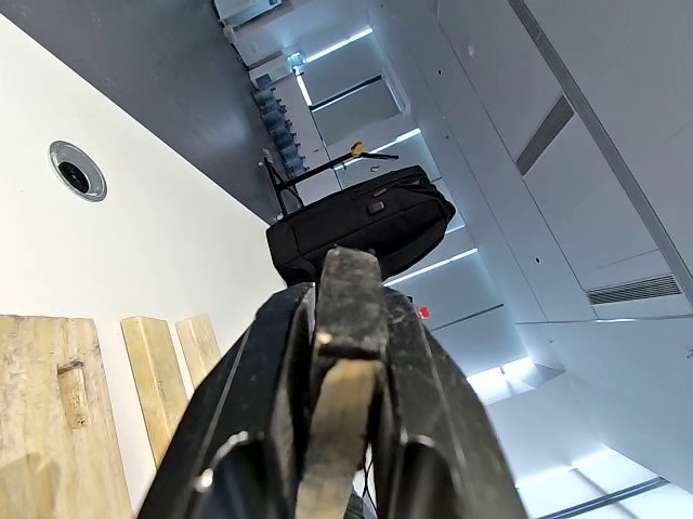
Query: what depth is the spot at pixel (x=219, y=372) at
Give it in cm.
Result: That's 6.1 centimeters.
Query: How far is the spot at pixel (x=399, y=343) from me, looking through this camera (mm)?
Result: The camera is 65 millimeters from the spot at pixel (x=399, y=343).
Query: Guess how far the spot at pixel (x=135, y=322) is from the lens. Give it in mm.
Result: The depth is 275 millimeters.
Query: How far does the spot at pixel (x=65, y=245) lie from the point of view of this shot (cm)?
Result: I'd estimate 25.4 centimeters.
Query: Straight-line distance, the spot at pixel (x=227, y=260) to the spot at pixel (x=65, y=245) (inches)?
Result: I'd say 10.5 inches.
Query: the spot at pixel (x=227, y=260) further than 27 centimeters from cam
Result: Yep.
